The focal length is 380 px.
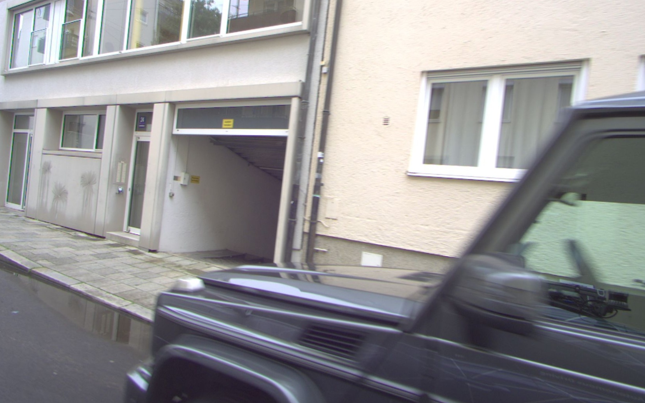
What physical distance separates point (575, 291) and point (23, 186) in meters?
14.5

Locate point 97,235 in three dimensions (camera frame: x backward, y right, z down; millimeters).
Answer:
(-8456, -5083, 745)

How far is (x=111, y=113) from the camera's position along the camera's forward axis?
8312 mm

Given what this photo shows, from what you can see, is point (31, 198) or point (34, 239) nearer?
point (34, 239)

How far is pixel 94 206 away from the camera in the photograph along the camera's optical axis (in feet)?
27.8

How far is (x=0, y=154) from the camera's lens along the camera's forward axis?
11331mm

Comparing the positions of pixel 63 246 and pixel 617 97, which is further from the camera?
pixel 63 246

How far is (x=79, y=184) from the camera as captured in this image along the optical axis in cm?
881

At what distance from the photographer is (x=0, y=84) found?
11.4m

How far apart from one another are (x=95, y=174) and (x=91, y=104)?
1.61 meters

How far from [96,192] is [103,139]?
4.51 ft

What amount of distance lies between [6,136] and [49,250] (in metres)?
7.32

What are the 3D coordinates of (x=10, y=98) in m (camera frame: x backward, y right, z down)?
(-11.02, -9.20, -2.91)

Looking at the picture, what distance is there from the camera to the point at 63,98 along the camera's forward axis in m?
9.37

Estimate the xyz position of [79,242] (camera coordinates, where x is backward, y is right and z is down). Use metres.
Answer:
(-7.55, -4.90, 0.81)

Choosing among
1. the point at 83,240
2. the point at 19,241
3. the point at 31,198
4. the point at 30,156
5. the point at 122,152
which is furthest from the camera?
the point at 30,156

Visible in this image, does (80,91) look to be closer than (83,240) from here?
No

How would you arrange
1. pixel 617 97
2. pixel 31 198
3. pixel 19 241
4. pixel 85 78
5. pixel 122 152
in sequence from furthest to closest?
pixel 31 198, pixel 85 78, pixel 122 152, pixel 19 241, pixel 617 97

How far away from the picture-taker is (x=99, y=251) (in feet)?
23.0

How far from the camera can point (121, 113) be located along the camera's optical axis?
825 cm

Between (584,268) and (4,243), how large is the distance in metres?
8.53

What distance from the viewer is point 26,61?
11.1 metres

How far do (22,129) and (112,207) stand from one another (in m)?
5.85
